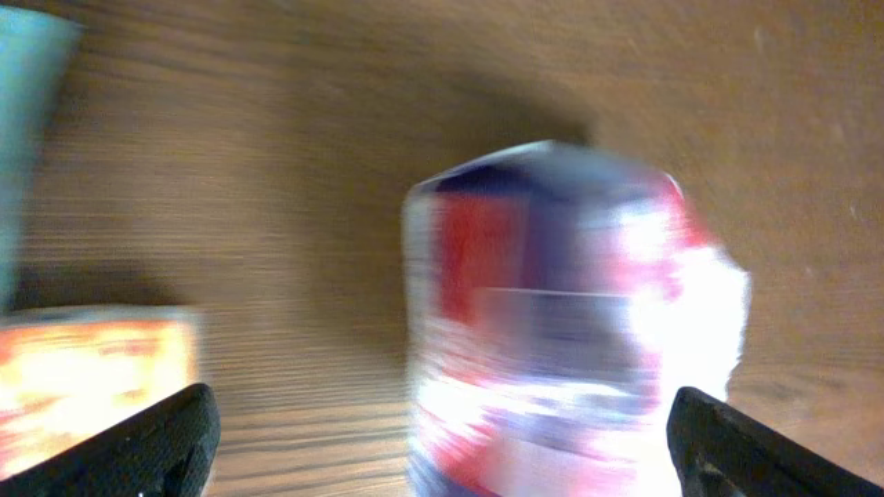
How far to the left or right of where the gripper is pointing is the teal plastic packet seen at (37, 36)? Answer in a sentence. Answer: The sideways correction needed to align the end effector with the teal plastic packet seen at (37, 36) is 12.0 cm left.
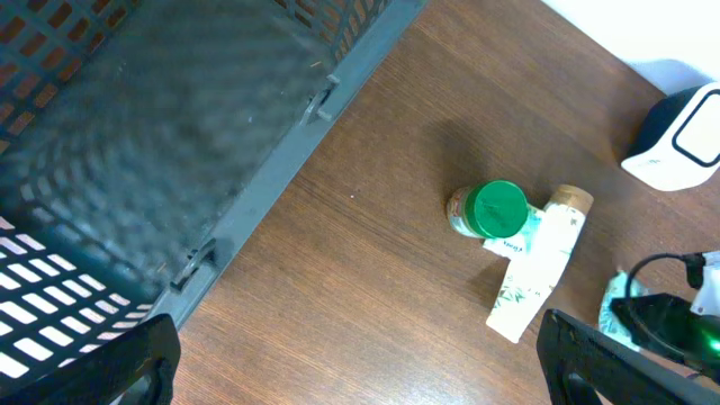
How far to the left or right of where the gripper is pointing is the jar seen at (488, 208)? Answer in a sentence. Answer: The sideways correction needed to align the end effector with the jar seen at (488, 208) is 14.2 cm right.
